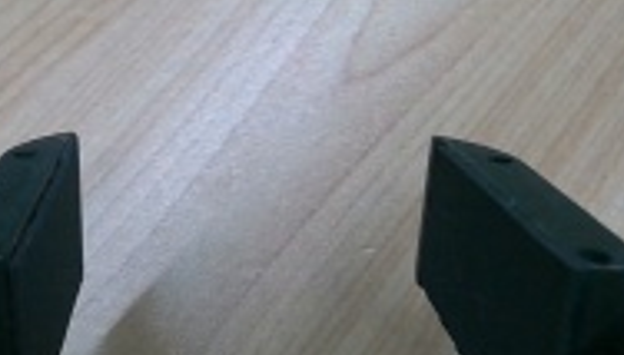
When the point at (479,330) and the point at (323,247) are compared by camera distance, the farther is the point at (323,247).
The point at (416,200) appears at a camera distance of 0.127 meters.
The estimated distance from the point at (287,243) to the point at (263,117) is 0.025 meters.
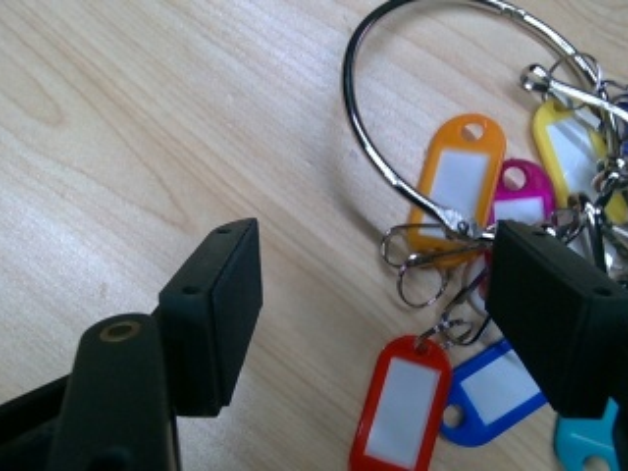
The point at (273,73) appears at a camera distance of 0.134 meters.
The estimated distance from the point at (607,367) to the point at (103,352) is 0.079 meters.
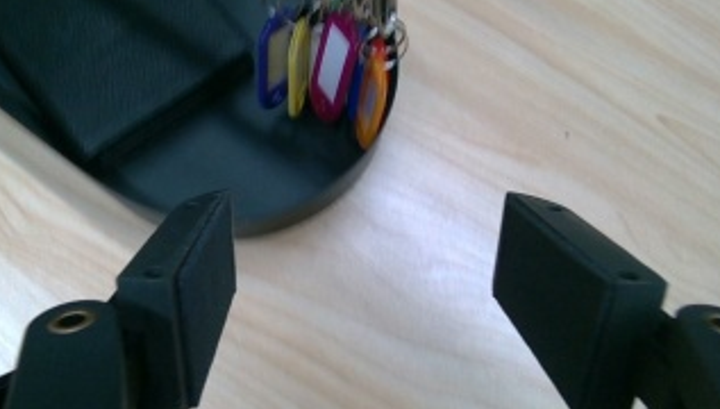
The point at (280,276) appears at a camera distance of 0.214 meters.
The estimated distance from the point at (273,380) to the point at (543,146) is 0.170 meters.
